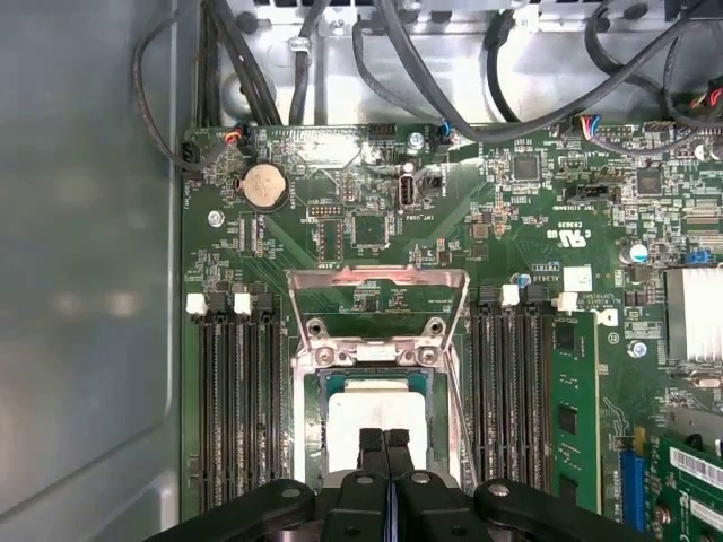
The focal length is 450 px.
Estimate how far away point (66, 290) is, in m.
0.13
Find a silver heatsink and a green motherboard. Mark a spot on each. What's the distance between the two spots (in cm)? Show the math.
Silver heatsink: pixel (694, 288), depth ≈ 19.6 cm
Green motherboard: pixel (513, 259), depth ≈ 20.8 cm
Offset across the image ≈ 7.8 cm
Depth offset = 20.8 - 19.6 = 1.2 cm
Total distance = √(offset across the image² + depth offset²) = √(7.8² + 1.2²) = 7.9 cm
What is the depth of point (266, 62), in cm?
23.2
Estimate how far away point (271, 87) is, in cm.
23.1
